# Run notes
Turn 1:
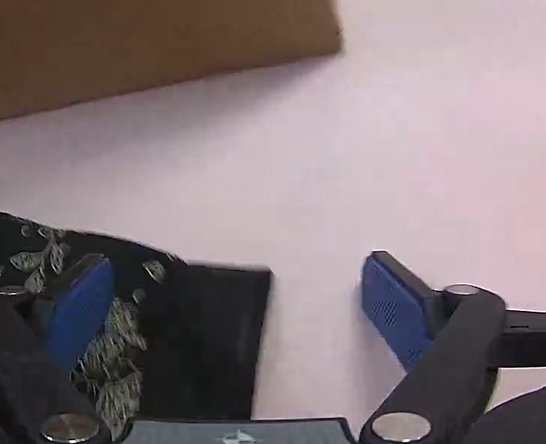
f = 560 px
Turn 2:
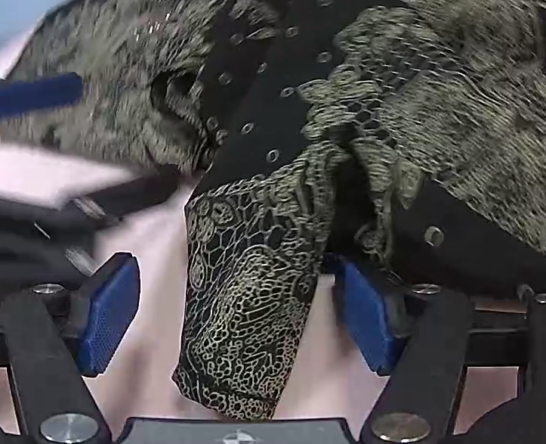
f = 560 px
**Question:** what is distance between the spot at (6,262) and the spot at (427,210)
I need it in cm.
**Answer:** 14 cm

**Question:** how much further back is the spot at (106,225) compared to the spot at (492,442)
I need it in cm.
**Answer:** 16 cm

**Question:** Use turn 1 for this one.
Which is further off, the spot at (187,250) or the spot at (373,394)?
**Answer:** the spot at (187,250)

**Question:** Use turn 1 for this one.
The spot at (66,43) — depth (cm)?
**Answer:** 25 cm

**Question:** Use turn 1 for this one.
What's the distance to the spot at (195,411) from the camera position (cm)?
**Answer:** 13 cm

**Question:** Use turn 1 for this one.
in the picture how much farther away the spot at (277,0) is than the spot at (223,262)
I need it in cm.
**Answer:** 5 cm

